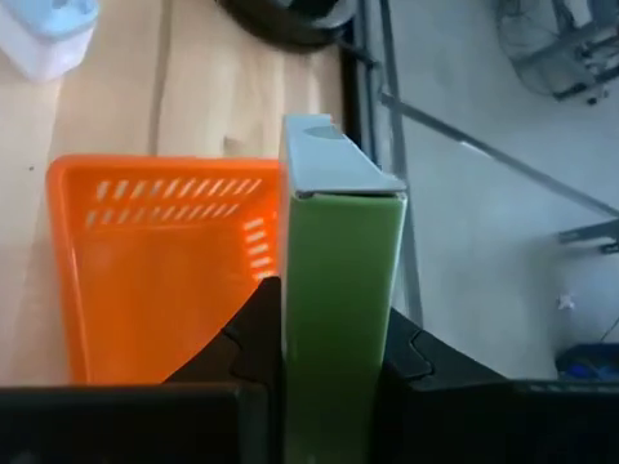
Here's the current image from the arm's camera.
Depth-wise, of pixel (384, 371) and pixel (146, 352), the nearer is pixel (384, 371).
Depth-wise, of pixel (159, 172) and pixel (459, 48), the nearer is pixel (159, 172).
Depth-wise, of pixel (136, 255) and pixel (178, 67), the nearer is pixel (136, 255).
